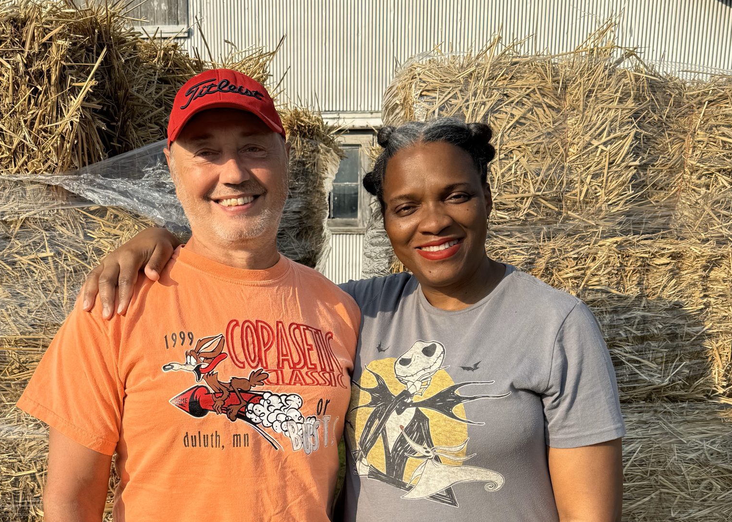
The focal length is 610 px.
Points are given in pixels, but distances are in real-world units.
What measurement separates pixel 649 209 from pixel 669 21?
7578 mm

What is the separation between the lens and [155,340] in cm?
164

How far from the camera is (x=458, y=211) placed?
1.78 m

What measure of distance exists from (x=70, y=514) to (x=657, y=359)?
249cm

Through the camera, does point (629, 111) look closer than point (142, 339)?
No

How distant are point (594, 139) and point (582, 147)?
6 cm

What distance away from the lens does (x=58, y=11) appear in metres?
2.27

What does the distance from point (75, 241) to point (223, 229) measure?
0.89 meters

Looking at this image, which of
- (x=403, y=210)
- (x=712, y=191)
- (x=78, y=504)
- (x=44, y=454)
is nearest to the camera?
(x=78, y=504)

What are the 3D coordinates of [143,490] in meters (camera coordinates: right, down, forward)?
(-0.59, 0.61, 1.63)

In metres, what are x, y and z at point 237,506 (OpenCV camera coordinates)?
(-0.33, 0.63, 1.59)

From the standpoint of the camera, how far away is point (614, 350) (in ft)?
9.31

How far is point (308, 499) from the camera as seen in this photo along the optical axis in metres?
1.67

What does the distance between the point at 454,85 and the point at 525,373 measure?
1.54 meters

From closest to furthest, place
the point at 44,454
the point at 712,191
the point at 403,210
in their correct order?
the point at 403,210 → the point at 44,454 → the point at 712,191

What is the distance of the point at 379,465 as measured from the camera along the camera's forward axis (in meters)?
1.73

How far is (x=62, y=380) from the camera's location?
1.57 metres

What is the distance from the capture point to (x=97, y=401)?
1.58m

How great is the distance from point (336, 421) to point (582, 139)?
5.72 ft

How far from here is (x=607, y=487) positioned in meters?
1.61

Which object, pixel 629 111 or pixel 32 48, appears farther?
pixel 629 111

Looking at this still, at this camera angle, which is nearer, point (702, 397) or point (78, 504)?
point (78, 504)

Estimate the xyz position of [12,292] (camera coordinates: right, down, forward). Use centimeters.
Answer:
(-132, 12, 225)
